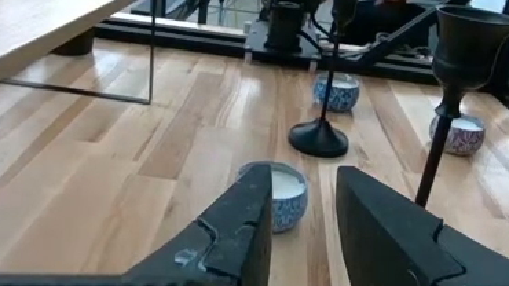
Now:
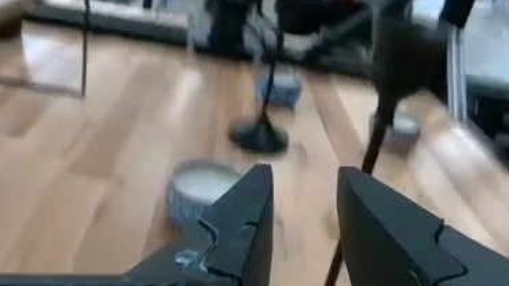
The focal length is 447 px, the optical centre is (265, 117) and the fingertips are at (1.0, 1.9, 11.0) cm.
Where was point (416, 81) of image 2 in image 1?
[482, 75]
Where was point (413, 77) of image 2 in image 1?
[480, 69]
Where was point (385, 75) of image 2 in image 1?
[450, 66]
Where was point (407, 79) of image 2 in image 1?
[474, 71]
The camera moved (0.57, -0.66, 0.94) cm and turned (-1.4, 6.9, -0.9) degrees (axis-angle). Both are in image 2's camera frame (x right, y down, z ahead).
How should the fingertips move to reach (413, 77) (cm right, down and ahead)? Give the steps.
In image 1: (480, 69)
Lens distortion: small
With the camera's turn undone = (480, 69) rotated by (1.4, -6.9, 0.9) degrees = (418, 63)
Disparity in y = 63 - 77 = -14 px
Pixels from centre = 63 - 117 = -54 px
Depth = (focal length * move down - pixels from centre * move ahead) / disparity = (447 * (-0.66) - (-54) * 0.94) / (-14) = (-295.02 - (-50.76)) / (-14) = -244.26 / (-14) = 17.4 cm
Right of the camera = (x - centre x) * depth / focal length = (413 - 265) * 17.4 / 447 = 5.8 cm
Down from the camera = (y - centre y) * depth / focal length = (77 - 117) * 17.4 / 447 = -1.6 cm
Offset = (right, down, depth) - fingertips = (5.8, -1.6, 17.4) - (1.0, 1.9, 11.0) = (4.8, -3.5, 6.4) cm
Is that point where the fingertips would close? no
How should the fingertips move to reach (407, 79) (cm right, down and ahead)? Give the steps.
In image 1: (474, 71)
Lens distortion: small
With the camera's turn undone = (474, 71) rotated by (1.4, -6.9, 0.9) degrees = (413, 65)
Disparity in y = 65 - 79 = -14 px
Pixels from centre = 65 - 117 = -52 px
Depth = (focal length * move down - pixels from centre * move ahead) / disparity = (447 * (-0.66) - (-52) * 0.94) / (-14) = (-295.02 - (-48.88)) / (-14) = -246.14 / (-14) = 17.6 cm
Right of the camera = (x - centre x) * depth / focal length = (407 - 265) * 17.6 / 447 = 5.6 cm
Down from the camera = (y - centre y) * depth / focal length = (79 - 117) * 17.6 / 447 = -1.5 cm
Offset = (right, down, depth) - fingertips = (5.6, -1.5, 17.6) - (1.0, 1.9, 11.0) = (4.6, -3.4, 6.6) cm
Is that point where the fingertips would close? no
